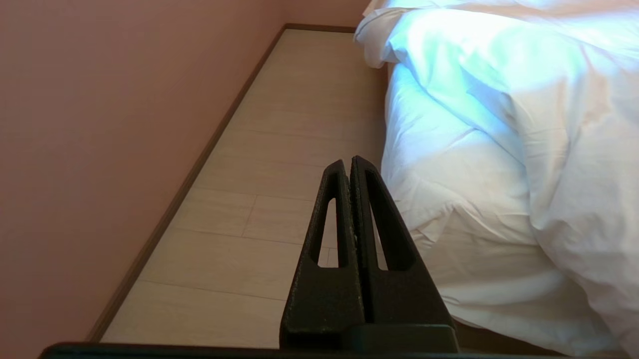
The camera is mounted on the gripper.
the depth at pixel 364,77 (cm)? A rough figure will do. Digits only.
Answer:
187
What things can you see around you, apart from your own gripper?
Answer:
A bed, white bedding, a floor and a wall.
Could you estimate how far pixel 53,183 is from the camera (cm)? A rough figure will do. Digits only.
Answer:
66
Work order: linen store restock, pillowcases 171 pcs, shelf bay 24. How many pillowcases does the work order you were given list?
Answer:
The work order lists 171 pcs of pillowcases.
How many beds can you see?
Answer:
One bed.
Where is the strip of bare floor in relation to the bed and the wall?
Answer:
The strip of bare floor is between the bed and the wall.
